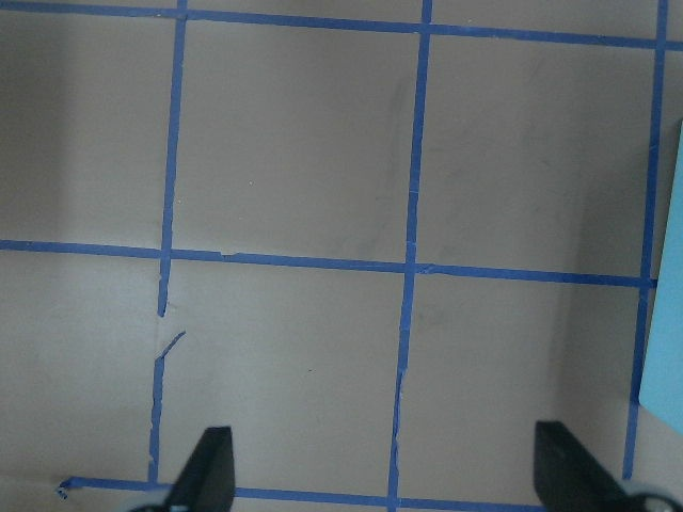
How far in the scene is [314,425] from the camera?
504mm

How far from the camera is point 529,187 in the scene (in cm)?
49.7

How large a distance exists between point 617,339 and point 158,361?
1.525 ft

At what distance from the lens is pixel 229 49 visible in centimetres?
49.5

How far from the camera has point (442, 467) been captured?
504 mm

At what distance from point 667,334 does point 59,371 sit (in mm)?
602

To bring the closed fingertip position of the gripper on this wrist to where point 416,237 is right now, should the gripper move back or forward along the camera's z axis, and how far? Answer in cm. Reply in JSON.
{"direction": "forward", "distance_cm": 33.9}

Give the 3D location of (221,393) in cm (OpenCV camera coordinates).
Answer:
(-12.4, 13.9, 50.4)

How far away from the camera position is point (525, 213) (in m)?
0.50

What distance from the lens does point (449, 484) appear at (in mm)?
505

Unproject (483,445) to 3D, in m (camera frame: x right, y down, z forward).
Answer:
(0.142, 0.192, 0.504)

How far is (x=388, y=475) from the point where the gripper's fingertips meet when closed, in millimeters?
384

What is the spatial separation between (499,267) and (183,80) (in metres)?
0.37

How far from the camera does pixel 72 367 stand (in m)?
0.50

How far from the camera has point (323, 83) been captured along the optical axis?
49.6 centimetres

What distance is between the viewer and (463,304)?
50.0 cm

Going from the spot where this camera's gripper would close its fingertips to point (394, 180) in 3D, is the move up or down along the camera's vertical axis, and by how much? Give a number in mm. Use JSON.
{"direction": "up", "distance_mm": 133}

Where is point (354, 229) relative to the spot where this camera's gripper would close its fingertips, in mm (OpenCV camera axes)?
(-1, -84, 339)

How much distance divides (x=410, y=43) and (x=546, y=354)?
0.34 meters

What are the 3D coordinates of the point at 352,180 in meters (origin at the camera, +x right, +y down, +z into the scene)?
(0.009, -0.076, 0.498)

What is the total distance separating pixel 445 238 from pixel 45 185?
40.7cm

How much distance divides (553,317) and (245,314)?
0.31m
